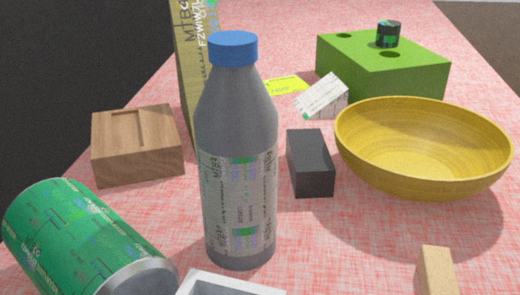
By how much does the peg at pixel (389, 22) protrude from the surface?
About 2.9 cm.
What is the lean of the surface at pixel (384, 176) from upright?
About 9°.
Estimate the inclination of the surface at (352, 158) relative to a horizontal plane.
About 83°.
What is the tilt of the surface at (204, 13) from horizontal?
About 45°.
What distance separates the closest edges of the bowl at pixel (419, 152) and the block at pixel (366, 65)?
About 4.9 cm.
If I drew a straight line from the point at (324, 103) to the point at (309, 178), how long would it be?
About 16.5 cm.
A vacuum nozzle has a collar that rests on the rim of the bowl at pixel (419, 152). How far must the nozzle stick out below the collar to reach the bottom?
About 4.7 cm.
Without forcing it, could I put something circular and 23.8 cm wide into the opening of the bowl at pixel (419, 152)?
No.
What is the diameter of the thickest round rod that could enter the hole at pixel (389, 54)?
About 2.7 cm.
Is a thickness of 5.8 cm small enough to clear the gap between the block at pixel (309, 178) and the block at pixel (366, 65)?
Yes.
